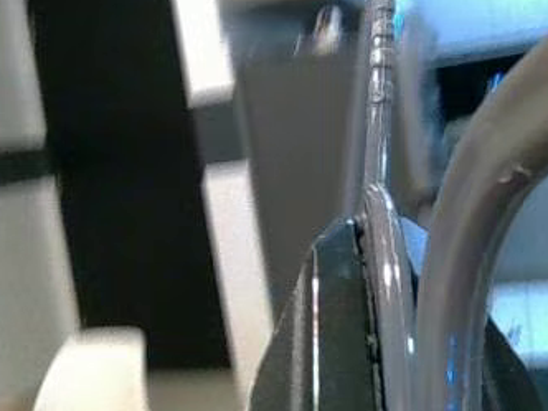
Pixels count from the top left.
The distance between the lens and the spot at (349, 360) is 7.1 cm.
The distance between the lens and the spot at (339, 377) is 7.0 cm.
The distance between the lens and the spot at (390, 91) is 12.3 cm.
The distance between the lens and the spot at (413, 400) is 6.4 cm.
